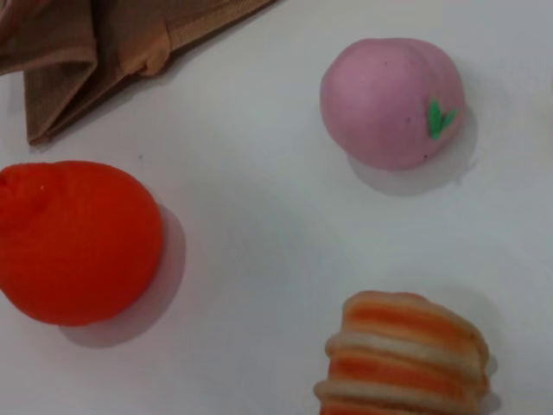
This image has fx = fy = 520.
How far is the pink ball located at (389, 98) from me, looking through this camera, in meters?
~0.205 m
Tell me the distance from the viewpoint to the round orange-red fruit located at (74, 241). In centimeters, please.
~22.9 cm
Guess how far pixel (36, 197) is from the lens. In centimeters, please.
~22.6 cm
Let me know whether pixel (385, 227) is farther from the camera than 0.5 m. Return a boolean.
false
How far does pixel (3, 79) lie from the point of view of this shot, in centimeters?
~37.4 cm
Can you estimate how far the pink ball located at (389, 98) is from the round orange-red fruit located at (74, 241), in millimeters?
~146 mm
